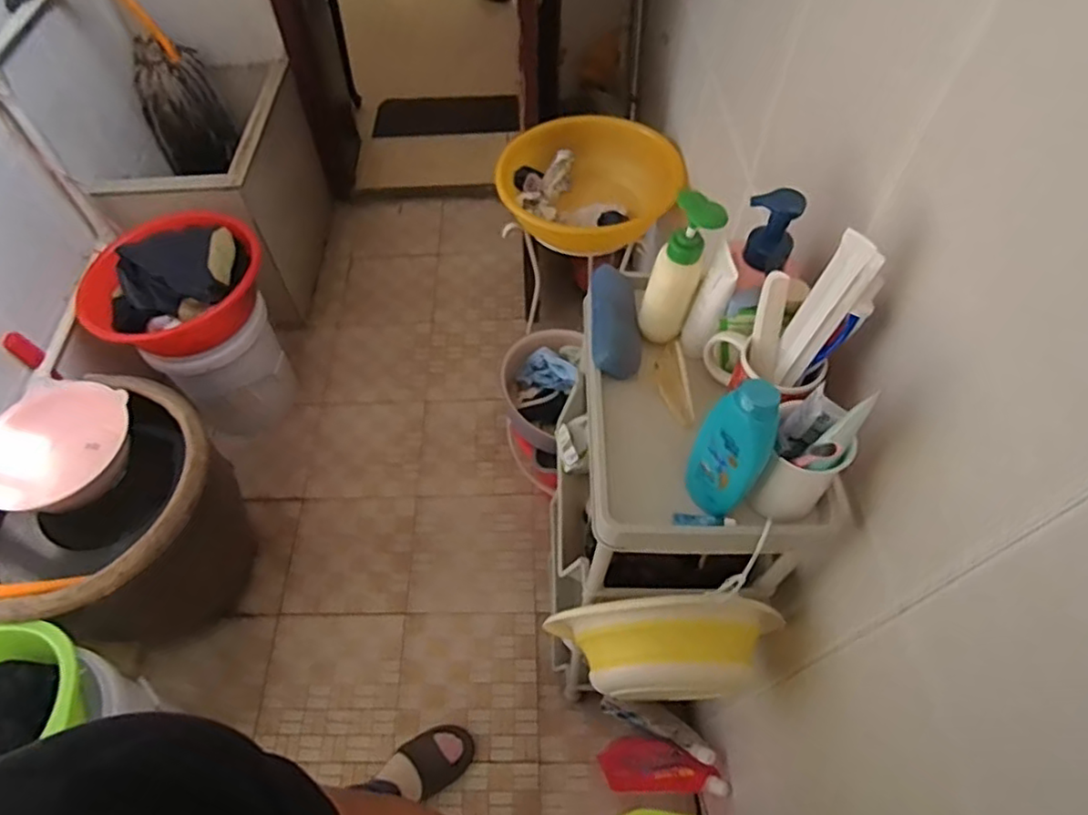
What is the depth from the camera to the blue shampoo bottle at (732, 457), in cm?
56.2
